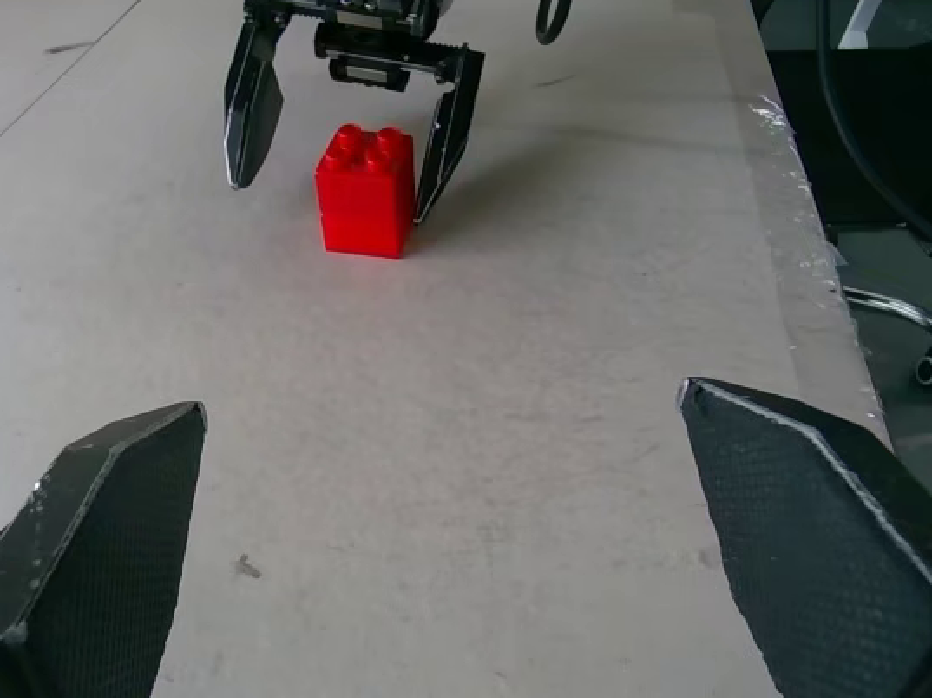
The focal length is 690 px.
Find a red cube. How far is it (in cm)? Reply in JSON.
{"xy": [361, 188], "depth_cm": 24.6}
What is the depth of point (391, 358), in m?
0.232
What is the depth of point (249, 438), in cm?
21.4
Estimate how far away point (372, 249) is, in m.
0.264
